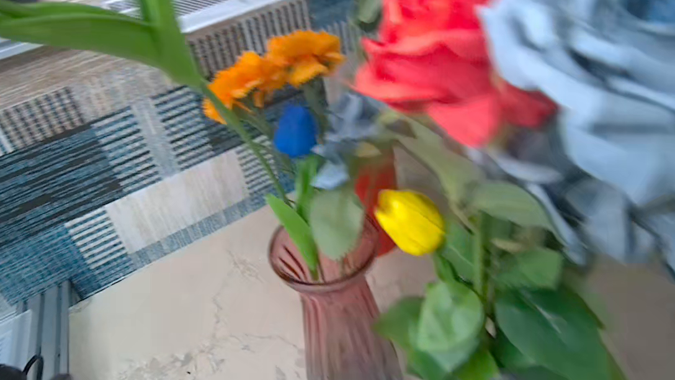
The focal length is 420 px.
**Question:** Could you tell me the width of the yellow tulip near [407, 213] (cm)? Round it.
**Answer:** Probably around 3 centimetres.

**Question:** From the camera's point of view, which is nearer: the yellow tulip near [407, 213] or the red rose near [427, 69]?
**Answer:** The red rose is closer.

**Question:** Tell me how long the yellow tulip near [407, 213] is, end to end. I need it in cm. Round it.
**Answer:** That's around 5 centimetres.

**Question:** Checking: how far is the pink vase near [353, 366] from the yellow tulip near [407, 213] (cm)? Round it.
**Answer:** I'd say 21 centimetres.

